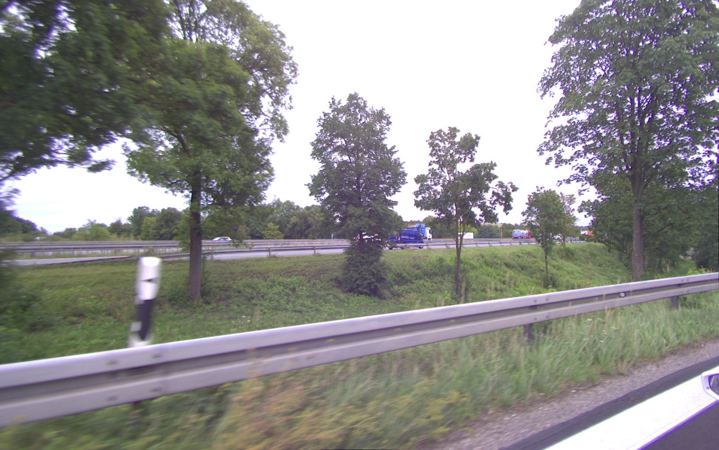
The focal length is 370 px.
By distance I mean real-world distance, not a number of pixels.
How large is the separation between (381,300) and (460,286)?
23.5 ft

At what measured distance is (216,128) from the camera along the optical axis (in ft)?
18.3

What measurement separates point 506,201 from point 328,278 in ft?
45.7

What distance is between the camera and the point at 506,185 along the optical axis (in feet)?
85.8

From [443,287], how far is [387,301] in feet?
26.0

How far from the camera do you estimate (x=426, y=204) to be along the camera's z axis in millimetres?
27416

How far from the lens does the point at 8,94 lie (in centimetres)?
468

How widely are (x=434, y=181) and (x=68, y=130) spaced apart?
25.0m

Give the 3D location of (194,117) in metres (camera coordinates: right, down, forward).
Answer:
(-2.39, -1.50, 5.25)

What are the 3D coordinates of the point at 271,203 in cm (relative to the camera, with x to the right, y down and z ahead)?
(-431, -112, 1754)

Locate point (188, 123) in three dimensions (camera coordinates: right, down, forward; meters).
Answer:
(-2.58, -1.48, 5.48)

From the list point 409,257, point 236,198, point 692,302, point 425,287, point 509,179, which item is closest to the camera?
point 692,302

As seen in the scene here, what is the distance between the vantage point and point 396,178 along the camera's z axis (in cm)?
2355

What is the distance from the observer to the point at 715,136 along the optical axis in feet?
50.9

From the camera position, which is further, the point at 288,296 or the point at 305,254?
the point at 305,254

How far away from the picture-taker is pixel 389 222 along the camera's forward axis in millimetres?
22622

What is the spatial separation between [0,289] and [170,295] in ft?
40.3

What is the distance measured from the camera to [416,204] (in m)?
29.0

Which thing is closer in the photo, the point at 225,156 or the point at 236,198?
the point at 225,156

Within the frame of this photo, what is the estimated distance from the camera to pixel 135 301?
49.8ft

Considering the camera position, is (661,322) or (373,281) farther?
(373,281)

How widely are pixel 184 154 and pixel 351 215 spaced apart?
10647 mm

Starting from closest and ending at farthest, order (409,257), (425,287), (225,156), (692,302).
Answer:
(692,302)
(225,156)
(425,287)
(409,257)
